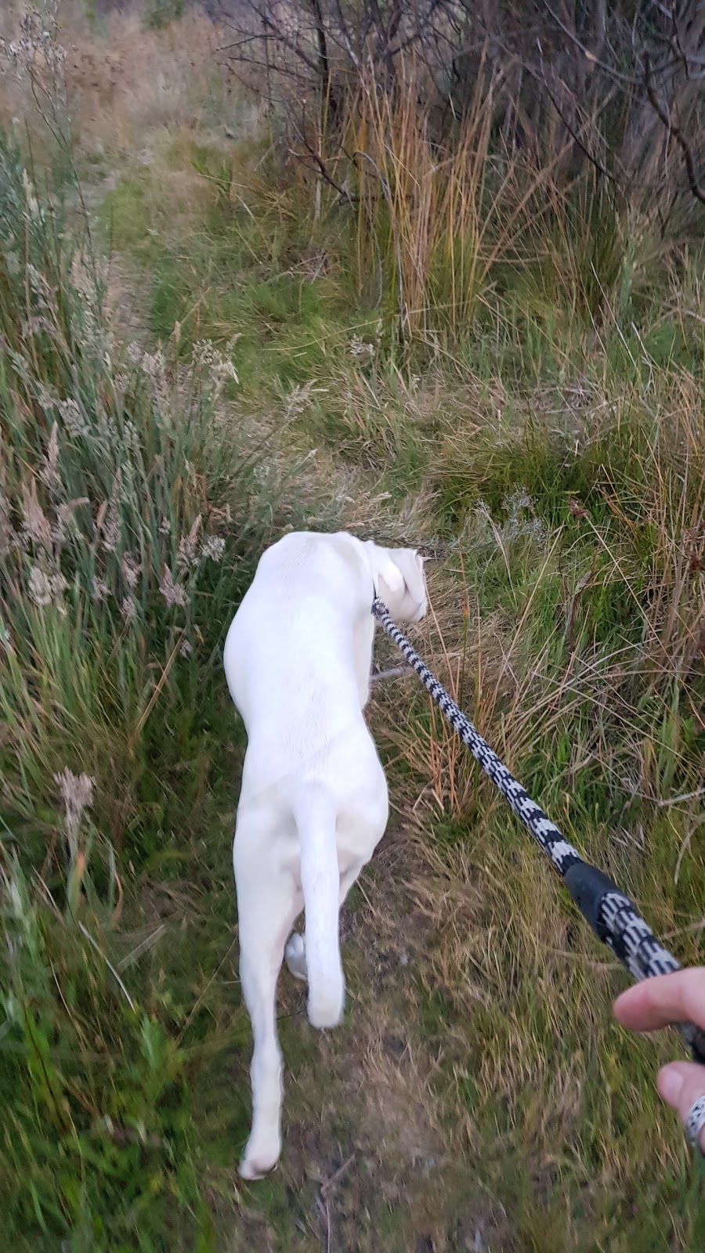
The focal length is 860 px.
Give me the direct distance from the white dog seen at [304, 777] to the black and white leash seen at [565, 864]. 11.9 inches
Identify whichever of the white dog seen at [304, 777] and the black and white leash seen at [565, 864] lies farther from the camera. the white dog
